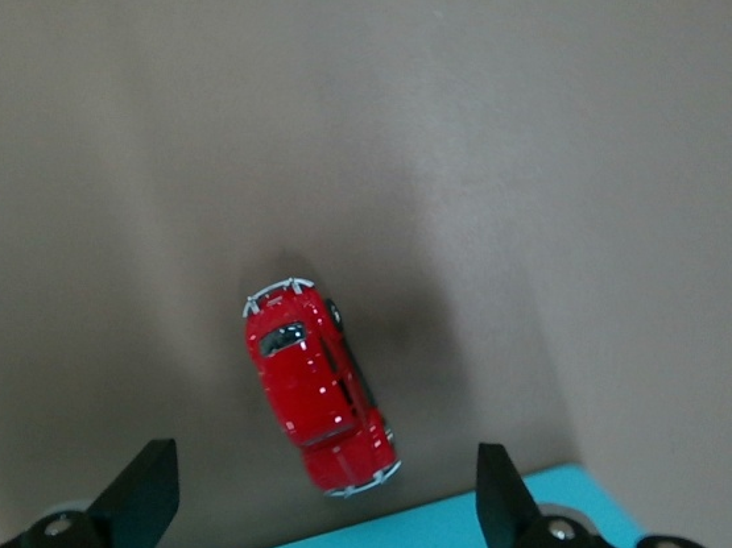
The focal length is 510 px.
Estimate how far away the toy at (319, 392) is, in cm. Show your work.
Real size ≈ 11.3 cm
Edges: (273, 285), (362, 490)
Apparent size = √((362 − 273)² + (490 − 285)²) = 223 px
Depth = focal length × real size / apparent size = 510 × 11.3 / 223 = 25.8 cm
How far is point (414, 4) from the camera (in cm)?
24.6
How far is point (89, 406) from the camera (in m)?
0.279
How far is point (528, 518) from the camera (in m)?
0.113
